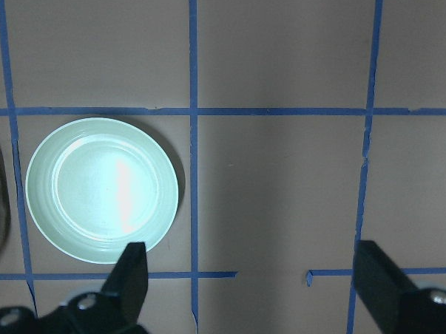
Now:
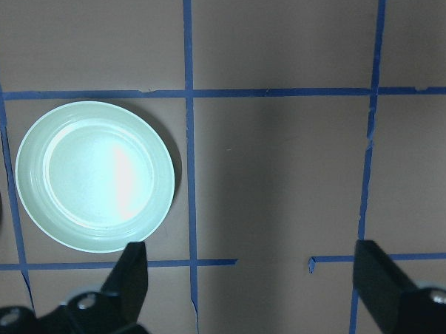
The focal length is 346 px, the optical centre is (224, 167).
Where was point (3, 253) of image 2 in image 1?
[10, 263]
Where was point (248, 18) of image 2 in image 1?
[250, 41]
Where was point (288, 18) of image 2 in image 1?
[288, 42]
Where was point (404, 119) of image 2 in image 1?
[398, 138]
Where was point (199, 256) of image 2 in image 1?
[200, 268]
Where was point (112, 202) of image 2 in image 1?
[117, 215]
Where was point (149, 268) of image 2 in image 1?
[151, 278]
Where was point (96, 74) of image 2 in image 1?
[105, 92]
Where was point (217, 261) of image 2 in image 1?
[218, 273]
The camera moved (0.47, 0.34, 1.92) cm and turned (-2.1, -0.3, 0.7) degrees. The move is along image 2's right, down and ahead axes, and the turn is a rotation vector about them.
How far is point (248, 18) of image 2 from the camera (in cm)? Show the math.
In image 1: (250, 41)
Lens distortion: small
With the camera's turn undone = (250, 41) rotated by (2.1, 0.3, -0.7) degrees = (251, 26)
Disparity in y = 26 - 18 = 8 px, too small to triangulate
Depth by eye ≈ 42.0 cm
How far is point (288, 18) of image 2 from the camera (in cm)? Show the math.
In image 1: (288, 42)
Lens distortion: small
With the camera's turn undone = (288, 42) rotated by (2.1, 0.3, -0.7) degrees = (289, 27)
Disparity in y = 27 - 18 = 9 px, too small to triangulate
Depth by eye ≈ 42.2 cm
